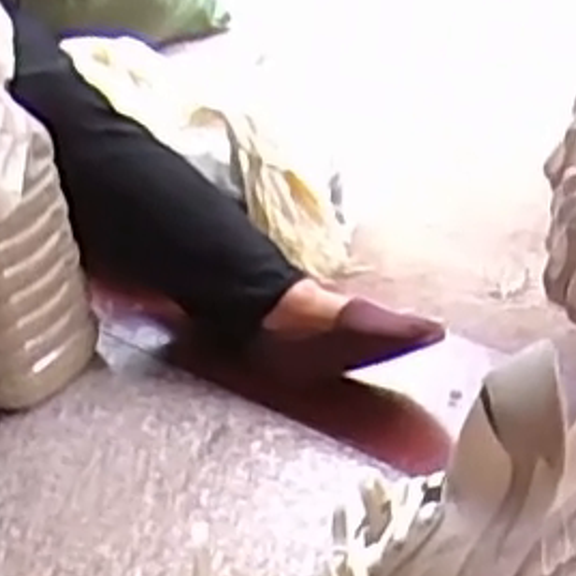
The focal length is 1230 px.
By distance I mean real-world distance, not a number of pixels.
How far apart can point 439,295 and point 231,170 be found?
0.990 ft

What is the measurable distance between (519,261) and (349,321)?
0.445 m

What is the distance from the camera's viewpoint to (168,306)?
60.89 inches

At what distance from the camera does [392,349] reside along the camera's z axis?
129.8cm

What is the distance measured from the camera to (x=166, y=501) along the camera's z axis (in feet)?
4.044

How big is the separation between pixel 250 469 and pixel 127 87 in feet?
2.261

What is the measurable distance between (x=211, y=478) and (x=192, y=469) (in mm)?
29

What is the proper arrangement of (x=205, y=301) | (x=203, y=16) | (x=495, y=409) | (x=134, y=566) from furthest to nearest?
(x=203, y=16) → (x=205, y=301) → (x=134, y=566) → (x=495, y=409)

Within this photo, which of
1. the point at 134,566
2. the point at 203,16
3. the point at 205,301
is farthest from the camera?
the point at 203,16

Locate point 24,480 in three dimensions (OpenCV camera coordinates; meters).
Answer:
(-0.277, 0.203, 1.297)

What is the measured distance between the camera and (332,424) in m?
1.387

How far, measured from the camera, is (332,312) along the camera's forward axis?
4.371ft

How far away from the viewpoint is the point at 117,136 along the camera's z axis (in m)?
1.401

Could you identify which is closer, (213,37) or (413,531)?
(413,531)

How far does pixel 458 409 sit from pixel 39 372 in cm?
46.8

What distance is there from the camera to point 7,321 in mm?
1341

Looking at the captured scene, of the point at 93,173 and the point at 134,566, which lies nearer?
the point at 134,566

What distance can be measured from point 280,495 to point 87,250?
433mm

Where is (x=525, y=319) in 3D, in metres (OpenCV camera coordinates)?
(0.290, 0.038, 1.490)

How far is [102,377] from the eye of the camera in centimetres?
144.0

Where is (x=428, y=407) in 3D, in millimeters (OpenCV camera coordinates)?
(157, 133, 1358)

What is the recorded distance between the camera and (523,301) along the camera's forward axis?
1.518m

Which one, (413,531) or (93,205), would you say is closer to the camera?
(413,531)
